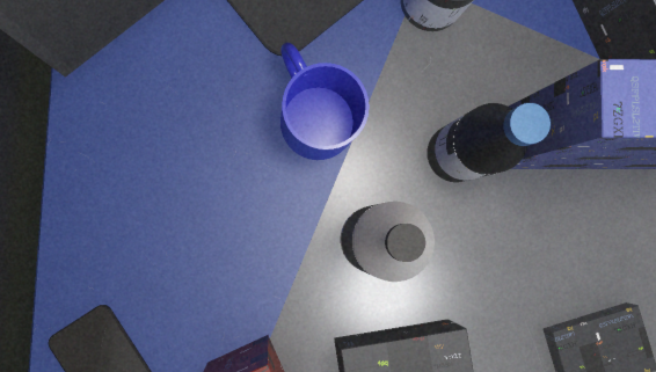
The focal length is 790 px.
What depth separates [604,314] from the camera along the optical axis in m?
0.788

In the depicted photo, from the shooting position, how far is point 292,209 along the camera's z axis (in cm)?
79.5

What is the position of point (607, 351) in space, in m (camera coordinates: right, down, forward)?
(0.277, 0.164, 0.782)

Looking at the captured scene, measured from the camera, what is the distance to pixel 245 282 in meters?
0.787

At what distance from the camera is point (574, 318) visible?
810 millimetres

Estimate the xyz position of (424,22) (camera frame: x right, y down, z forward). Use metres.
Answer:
(0.096, -0.162, 0.783)

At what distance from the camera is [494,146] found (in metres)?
0.632

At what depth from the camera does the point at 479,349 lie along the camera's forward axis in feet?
2.626

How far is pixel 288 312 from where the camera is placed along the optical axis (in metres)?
0.788

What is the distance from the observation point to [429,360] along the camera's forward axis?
0.720 metres
